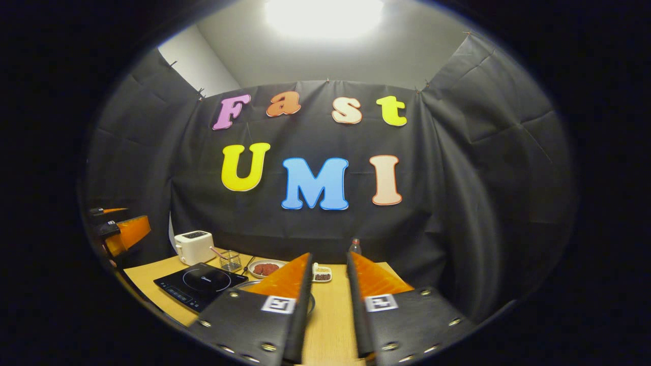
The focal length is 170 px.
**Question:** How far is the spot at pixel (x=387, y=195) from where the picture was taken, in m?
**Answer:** Around 0.822 meters

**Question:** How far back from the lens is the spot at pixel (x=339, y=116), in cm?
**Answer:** Around 90.5 centimeters

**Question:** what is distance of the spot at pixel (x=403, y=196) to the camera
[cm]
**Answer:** Around 82.0 centimeters

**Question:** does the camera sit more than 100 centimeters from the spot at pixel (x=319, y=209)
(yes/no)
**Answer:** No

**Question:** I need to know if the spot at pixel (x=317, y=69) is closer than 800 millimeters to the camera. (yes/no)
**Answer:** No

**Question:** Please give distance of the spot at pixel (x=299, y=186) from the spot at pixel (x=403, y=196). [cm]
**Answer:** Around 55.9 centimeters

